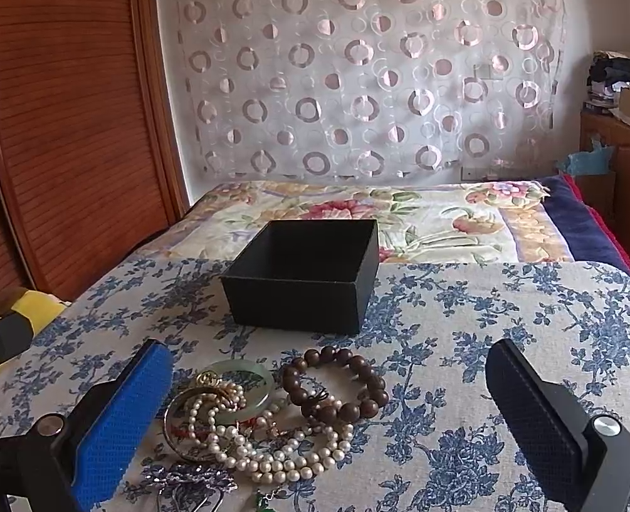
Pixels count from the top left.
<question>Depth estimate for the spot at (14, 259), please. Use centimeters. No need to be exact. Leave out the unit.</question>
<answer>79</answer>
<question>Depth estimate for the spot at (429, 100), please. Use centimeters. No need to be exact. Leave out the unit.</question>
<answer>195</answer>
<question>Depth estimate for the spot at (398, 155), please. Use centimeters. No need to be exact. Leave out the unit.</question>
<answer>214</answer>
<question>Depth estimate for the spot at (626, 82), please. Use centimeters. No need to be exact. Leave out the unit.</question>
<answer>137</answer>
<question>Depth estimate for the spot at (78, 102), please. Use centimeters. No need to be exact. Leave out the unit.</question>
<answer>95</answer>
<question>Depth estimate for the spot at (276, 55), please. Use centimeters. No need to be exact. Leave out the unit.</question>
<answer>199</answer>
